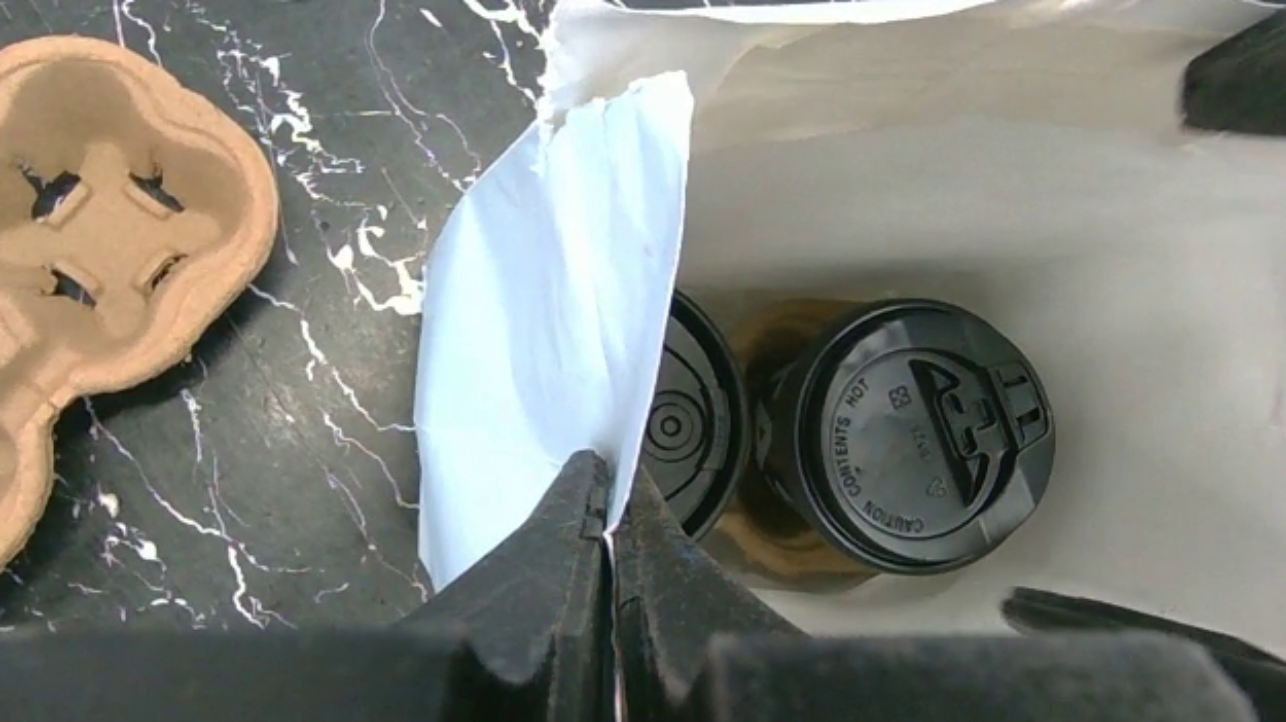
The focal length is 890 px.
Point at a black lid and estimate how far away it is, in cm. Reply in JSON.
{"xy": [924, 414], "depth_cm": 28.0}
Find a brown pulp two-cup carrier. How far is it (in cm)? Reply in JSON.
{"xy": [70, 198], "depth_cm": 32.0}
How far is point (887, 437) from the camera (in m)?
0.277
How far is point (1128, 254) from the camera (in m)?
0.247
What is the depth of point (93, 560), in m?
0.322
